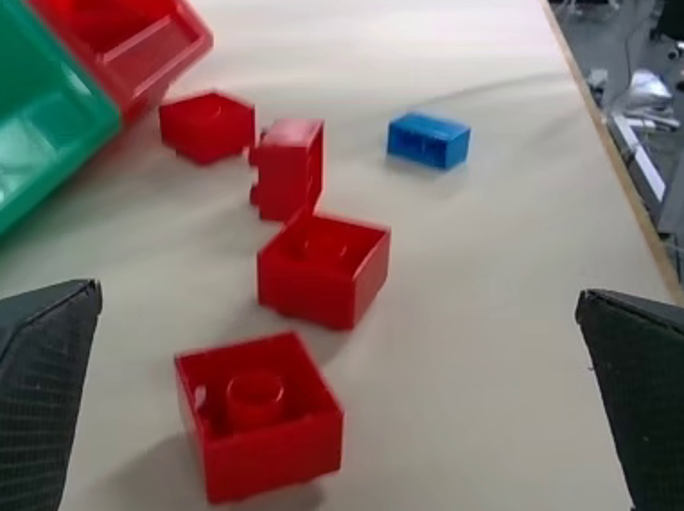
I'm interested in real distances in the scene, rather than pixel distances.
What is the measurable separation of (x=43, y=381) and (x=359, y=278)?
130 millimetres

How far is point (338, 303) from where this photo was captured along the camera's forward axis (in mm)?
202

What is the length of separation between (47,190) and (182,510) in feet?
0.431

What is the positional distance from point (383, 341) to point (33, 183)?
12.5cm

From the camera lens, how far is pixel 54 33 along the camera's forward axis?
0.267 metres

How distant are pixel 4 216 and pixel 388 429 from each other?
13.3 cm

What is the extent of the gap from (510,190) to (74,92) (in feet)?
0.577

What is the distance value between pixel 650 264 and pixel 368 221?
3.87 inches

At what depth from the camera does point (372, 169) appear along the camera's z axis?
30.7cm

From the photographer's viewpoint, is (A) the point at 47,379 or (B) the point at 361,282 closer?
(A) the point at 47,379

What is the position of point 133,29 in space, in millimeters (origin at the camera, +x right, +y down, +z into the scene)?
(-108, -117, 358)

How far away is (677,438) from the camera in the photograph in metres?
0.081

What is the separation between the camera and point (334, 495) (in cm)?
15.8

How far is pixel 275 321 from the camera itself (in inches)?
8.33

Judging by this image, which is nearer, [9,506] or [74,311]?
[9,506]

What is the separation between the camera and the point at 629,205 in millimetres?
283

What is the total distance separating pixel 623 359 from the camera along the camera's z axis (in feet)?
0.307

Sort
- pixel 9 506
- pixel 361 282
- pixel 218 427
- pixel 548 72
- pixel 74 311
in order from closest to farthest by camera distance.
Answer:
pixel 9 506 → pixel 74 311 → pixel 218 427 → pixel 361 282 → pixel 548 72

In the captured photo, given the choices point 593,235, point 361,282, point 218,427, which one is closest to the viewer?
point 218,427

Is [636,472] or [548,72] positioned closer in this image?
[636,472]

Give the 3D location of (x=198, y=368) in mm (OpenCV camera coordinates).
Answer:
(-33, 26, 161)

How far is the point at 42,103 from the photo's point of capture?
0.247 meters

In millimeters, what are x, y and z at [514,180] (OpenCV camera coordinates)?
(71, -31, 299)
